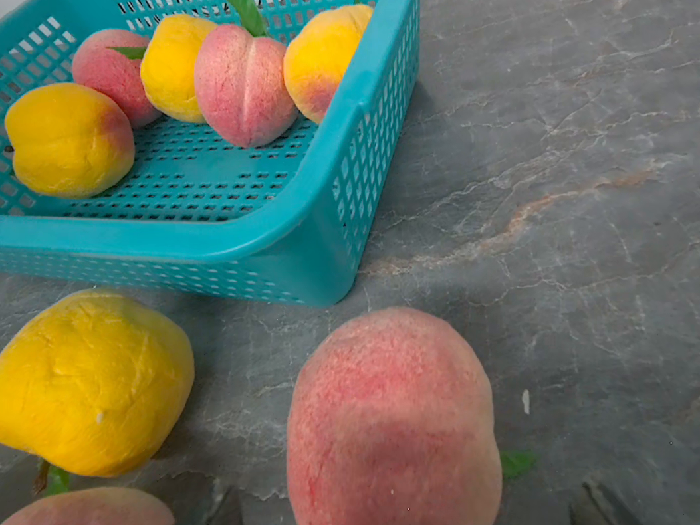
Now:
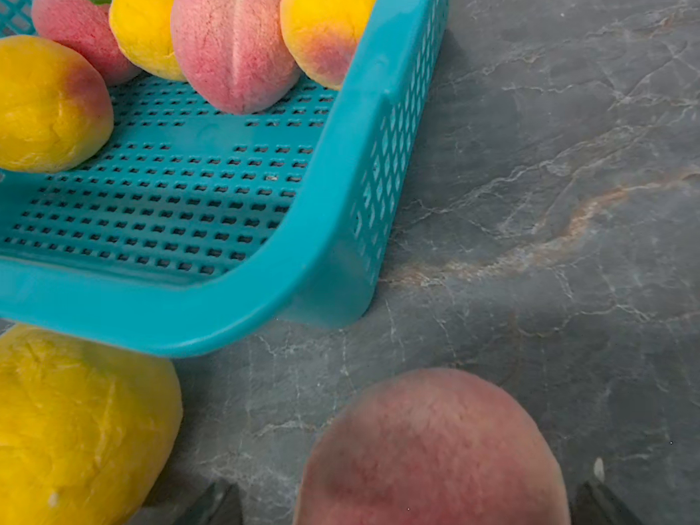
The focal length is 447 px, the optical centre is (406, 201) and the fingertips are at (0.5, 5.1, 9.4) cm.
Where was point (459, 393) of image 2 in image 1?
[411, 313]
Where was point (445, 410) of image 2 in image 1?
[399, 319]
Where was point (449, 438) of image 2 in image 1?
[401, 332]
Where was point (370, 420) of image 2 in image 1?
[347, 329]
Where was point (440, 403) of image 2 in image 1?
[396, 316]
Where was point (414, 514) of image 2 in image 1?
[375, 375]
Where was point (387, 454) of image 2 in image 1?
[358, 343]
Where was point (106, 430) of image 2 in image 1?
[140, 370]
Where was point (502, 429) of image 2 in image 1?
[440, 332]
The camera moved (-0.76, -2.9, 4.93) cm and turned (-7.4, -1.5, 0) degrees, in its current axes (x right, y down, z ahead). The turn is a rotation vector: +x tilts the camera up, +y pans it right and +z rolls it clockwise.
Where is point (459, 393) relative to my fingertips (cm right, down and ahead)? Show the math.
In image 1: (411, 313)
Lens distortion: small
With the camera's turn undone = (411, 313) rotated by (7.4, 1.5, 0) degrees = (422, 253)
Shift in y = 253 − 393 = -140 px
Pixels from centre = 253 − 201 = 52 px
Depth = (focal length × move down − pixels from centre × move ahead) ÷ shift = (447 × (-2.9) − 52 × 4.93) ÷ (-140) = (-1296.3 − 256.36) ÷ (-140) = -1552.66 ÷ (-140) = 11.1 cm
Right of the camera ≈ 1.3 cm
Down from the camera ≈ 4.5 cm
From the fingertips = (right, down, depth) − fingertips = (1.3, 4.5, 11.1) − (0.5, 5.1, 9.4) = (0.8, -0.6, 1.7) cm
If I closed now, would that point be between the fingertips? no
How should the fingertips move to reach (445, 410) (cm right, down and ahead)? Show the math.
In image 1: (399, 319)
Lens distortion: small
With the camera's turn undone = (399, 319) rotated by (7.4, 1.5, 0) degrees = (411, 259)
Shift in y = 259 − 410 = -151 px
Pixels from centre = 259 − 201 = 58 px
Depth = (focal length × move down − pixels from centre × move ahead) ÷ shift = (447 × (-2.9) − 58 × 4.93) ÷ (-151) = (-1296.3 − 285.94) ÷ (-151) = -1582.24 ÷ (-151) = 10.5 cm
Right of the camera ≈ 0.9 cm
Down from the camera ≈ 4.6 cm
From the fingertips = (right, down, depth) − fingertips = (0.9, 4.6, 10.5) − (0.5, 5.1, 9.4) = (0.4, -0.5, 1.1) cm
If I closed now, would that point be between the fingertips? maybe
